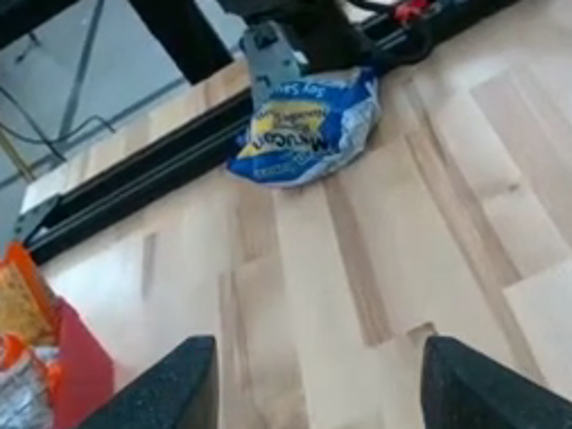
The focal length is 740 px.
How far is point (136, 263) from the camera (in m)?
0.653
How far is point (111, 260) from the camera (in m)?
0.679
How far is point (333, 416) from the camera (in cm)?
43.0
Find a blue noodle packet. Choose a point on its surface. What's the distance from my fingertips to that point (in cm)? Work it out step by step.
Where the fingertips would meet: pixel (322, 367), depth ≈ 11.0 cm
Blue noodle packet: pixel (317, 118), depth ≈ 59.4 cm
Ahead = object depth − fingertip depth = 59.4 − 11.0 = 48.4 cm
Right of the fingertips ≈ 4.1 cm
Down from the fingertips ≈ -11.7 cm
Distance = √(ahead² + right² + down²) = √(48.4² + 4.1² + (-11.7)²) = 50.0 cm
